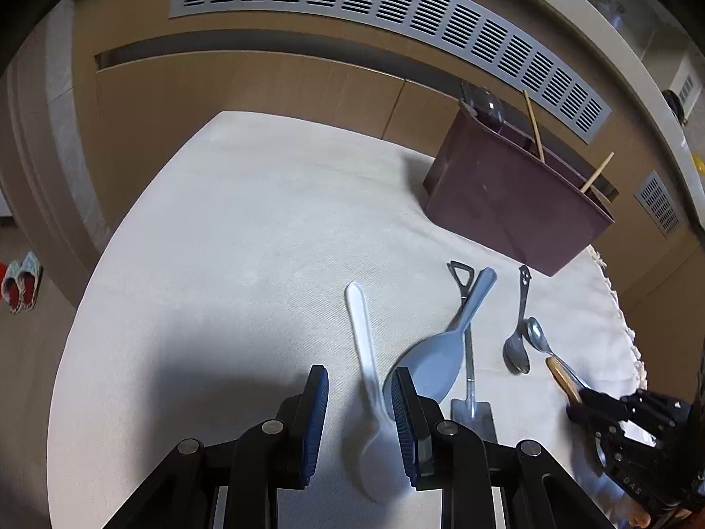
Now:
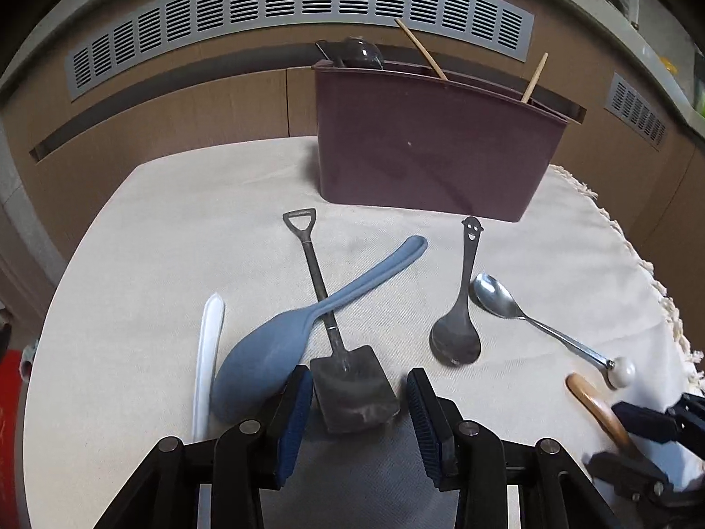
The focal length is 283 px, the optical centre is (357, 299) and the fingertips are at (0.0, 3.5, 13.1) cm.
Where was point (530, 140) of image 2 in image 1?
[584, 226]
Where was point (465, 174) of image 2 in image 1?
[526, 232]
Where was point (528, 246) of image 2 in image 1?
[557, 299]
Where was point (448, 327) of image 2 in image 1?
[513, 345]
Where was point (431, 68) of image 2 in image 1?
[534, 142]
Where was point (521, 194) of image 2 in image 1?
[562, 259]
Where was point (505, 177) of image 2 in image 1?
[557, 245]
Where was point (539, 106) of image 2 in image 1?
[595, 200]
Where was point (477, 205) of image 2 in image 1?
[529, 257]
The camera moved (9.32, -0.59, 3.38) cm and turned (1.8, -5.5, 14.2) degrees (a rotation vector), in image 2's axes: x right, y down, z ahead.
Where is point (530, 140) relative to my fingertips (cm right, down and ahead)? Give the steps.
In image 1: (584, 226)
Lens distortion: too large to triangulate
Depth ~ 14.9 cm
Right of the camera ~ 12.3 cm
Down from the camera ~ -11.3 cm
From the fingertips = (right, down, depth) - fingertips = (12.3, -11.3, 14.9) - (0.0, 3.5, 13.1) = (12.3, -14.8, 1.8) cm
Would the fingertips close on that exact spot? no
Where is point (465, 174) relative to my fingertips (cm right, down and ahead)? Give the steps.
In image 1: (526, 232)
Lens distortion: too large to triangulate
Depth ~ 18.0 cm
Right of the camera ~ 7.8 cm
Down from the camera ~ -9.0 cm
From the fingertips = (right, down, depth) - fingertips = (7.8, -9.0, 18.0) - (0.0, 3.5, 13.1) = (7.8, -12.5, 4.9) cm
Would the fingertips close on that exact spot? no
